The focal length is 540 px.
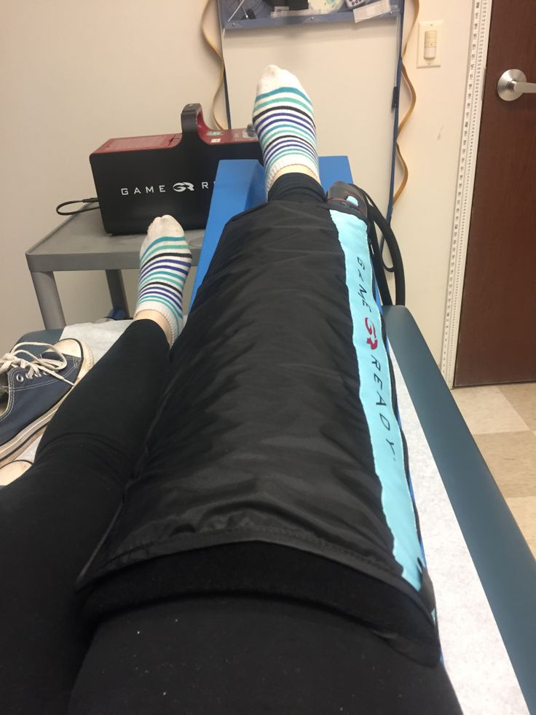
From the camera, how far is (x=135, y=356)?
2.50 feet

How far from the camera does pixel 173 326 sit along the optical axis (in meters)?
0.98

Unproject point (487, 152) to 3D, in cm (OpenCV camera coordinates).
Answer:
(54, -50, 132)

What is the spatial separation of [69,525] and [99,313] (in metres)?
1.18

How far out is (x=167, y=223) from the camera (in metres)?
1.09

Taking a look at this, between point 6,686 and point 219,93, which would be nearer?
point 6,686

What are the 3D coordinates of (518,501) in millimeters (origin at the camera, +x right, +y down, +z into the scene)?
(574, 328, 1228)

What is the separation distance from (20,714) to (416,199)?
133 cm

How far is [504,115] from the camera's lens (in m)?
1.28

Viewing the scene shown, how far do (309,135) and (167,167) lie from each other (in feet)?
0.96

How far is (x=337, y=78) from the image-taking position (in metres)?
1.26

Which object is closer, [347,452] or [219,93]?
[347,452]

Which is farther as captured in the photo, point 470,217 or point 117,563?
point 470,217

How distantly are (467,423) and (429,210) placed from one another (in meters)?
0.59

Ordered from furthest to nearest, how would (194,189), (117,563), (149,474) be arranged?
(194,189) → (149,474) → (117,563)

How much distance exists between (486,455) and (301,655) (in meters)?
1.18

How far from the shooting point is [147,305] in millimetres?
959

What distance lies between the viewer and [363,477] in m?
0.39

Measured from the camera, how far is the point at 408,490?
1.47ft

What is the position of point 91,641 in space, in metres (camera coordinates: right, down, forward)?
(-0.14, 0.22, 0.42)

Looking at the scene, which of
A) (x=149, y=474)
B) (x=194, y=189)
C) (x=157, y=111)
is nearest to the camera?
(x=149, y=474)

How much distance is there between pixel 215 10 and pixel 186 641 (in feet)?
4.23

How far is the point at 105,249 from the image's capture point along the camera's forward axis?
110cm
